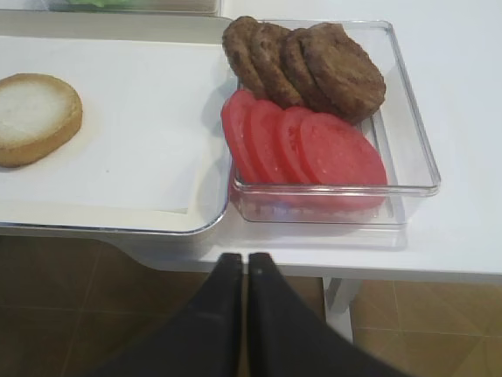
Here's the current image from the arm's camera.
1. Measured only along the gripper's pointing direction, how far away from the fingertips is the bun?
24.4 centimeters.
2. The bun, left of the hand or right of it?
Left.
